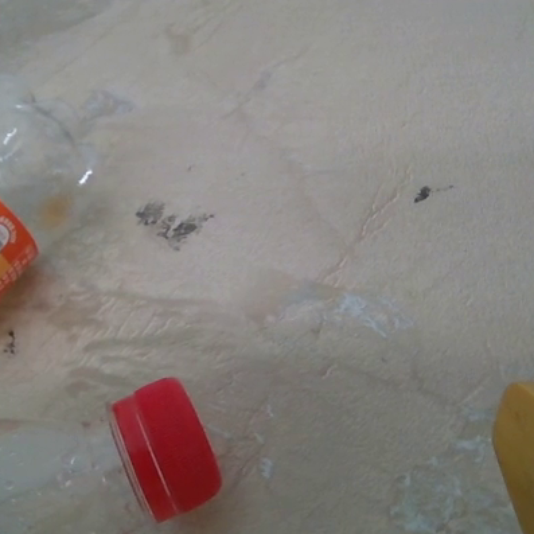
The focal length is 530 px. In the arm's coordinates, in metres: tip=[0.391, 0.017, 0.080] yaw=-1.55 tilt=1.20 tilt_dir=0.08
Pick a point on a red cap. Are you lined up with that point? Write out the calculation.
Red cap: pixel (168, 459)
Where the gripper would land if lowered straight down: (269, 501)
Offset right in the picture ≈ -0.020 m
Offset up in the picture ≈ 0.001 m
Picture right, in the arm's axes = (cos(yaw), sin(yaw)) = (cos(-1.55), sin(-1.55)) = (0.021, -1.000)
Picture up, in the arm's axes = (-sin(yaw), cos(yaw)) = (1.000, 0.021)
Move = offset right × picture right + offset up × picture up = -0.020 × (0.021, -1.000) + 0.001 × (1.000, 0.021) = (0.001, 0.020) m
New position = tip + move = (0.391, 0.017) + (0.001, 0.020) = (0.392, 0.037) m
Distance to move = √(0.001² + 0.020²) = 0.02002 m
Lined up (within 0.02 m)? 0.02002 ≥ 0.02, so no
